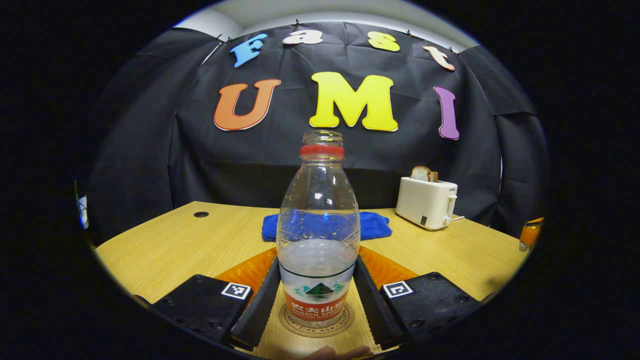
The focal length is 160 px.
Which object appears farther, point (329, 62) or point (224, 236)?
point (329, 62)

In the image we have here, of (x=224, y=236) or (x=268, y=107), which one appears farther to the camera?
(x=268, y=107)

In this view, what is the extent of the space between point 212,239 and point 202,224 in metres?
0.10

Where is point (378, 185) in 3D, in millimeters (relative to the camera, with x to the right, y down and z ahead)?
(223, 18, 572)

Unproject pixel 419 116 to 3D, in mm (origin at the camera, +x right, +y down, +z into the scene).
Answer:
(424, -311, 519)

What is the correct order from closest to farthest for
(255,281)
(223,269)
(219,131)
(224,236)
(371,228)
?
(255,281)
(223,269)
(224,236)
(371,228)
(219,131)

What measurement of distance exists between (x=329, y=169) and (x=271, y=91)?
0.65 metres

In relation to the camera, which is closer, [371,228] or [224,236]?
[224,236]

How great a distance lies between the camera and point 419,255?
0.26 meters

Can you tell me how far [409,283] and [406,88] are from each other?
2.591 feet

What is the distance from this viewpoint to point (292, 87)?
0.54 m

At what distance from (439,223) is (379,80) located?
0.67 metres

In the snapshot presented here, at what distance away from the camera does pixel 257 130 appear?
1.752ft

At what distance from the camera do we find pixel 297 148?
54.0 cm

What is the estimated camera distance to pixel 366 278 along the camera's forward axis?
8.0cm

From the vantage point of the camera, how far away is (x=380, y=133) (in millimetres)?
543

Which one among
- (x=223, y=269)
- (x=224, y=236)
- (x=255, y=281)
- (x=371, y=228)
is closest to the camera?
(x=255, y=281)

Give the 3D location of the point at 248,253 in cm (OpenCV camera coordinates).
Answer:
(-14.1, 16.3, 26.3)

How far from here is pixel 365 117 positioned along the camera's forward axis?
0.54 metres

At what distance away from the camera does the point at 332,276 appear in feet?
0.28

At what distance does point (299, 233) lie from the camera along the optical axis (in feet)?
0.29

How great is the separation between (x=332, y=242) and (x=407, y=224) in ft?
1.48

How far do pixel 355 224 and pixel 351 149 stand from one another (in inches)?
19.06
